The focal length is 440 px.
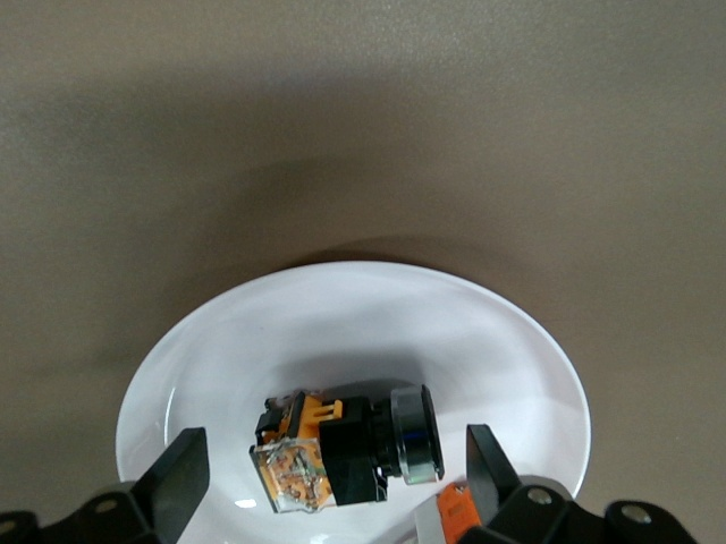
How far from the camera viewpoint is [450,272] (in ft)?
0.534

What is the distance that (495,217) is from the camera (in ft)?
0.505

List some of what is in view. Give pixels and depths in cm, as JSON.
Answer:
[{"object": "orange switch", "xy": [340, 449], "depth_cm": 15.5}, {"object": "white plate", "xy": [226, 329], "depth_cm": 16.2}]

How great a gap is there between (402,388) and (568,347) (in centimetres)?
7.0

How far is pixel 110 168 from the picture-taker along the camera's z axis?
142 millimetres

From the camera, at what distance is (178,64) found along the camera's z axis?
13.1 cm

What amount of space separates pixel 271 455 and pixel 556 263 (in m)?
0.125

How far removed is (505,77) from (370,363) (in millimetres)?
112

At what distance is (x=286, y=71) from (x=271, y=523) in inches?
7.66

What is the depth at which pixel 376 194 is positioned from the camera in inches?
5.88

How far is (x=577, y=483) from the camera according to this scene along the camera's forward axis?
0.177 metres

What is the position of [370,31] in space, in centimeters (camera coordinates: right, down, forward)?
(0.1, -7.2, 12.9)

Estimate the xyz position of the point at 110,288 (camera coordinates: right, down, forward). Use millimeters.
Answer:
(-93, 5, 159)

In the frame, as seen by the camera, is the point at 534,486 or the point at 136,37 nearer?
the point at 534,486

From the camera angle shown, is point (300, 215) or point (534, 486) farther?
point (300, 215)

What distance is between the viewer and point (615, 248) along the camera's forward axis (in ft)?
0.528

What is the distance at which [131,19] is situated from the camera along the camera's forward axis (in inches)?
4.94

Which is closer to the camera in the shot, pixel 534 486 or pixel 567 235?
pixel 534 486
